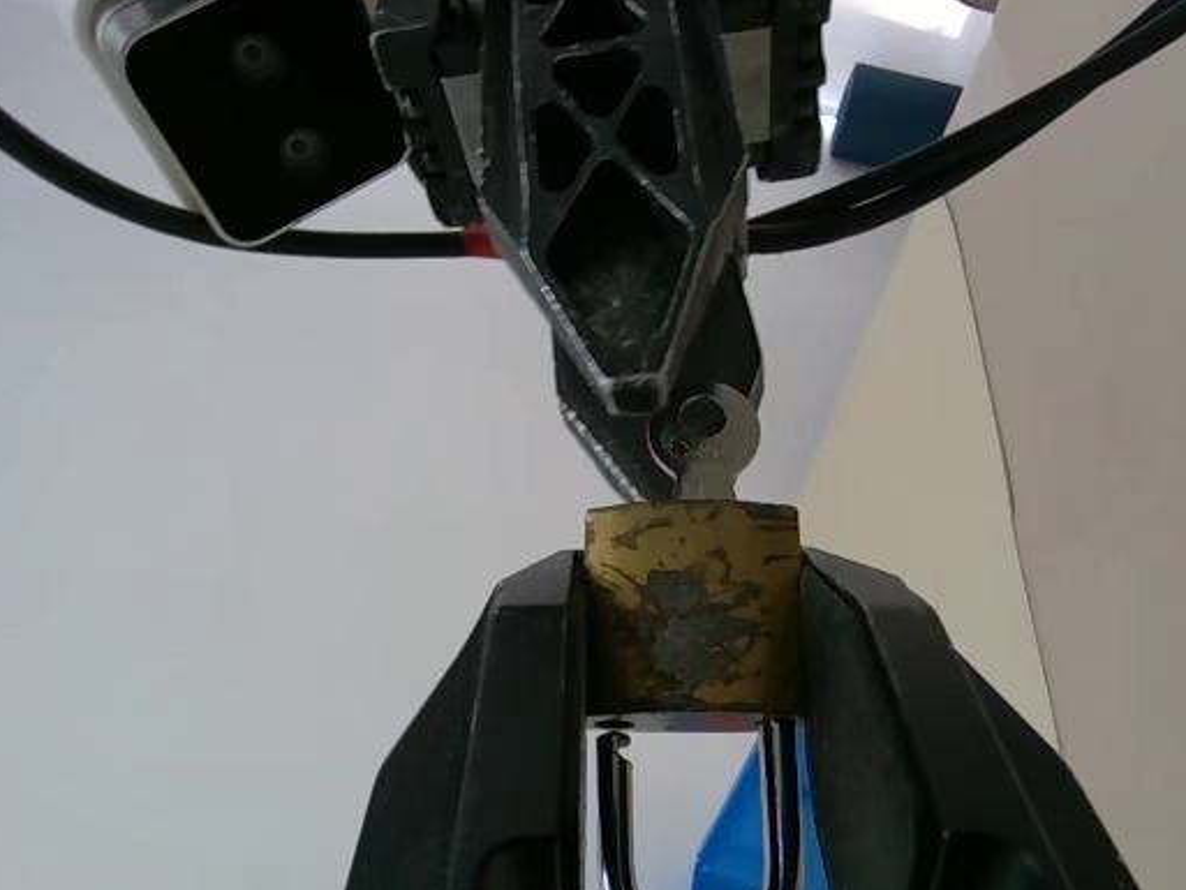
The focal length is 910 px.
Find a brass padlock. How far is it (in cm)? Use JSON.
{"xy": [690, 629], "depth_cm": 9.1}
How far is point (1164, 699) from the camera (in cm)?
28.7
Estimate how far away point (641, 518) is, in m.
0.094
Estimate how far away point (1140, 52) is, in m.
0.149
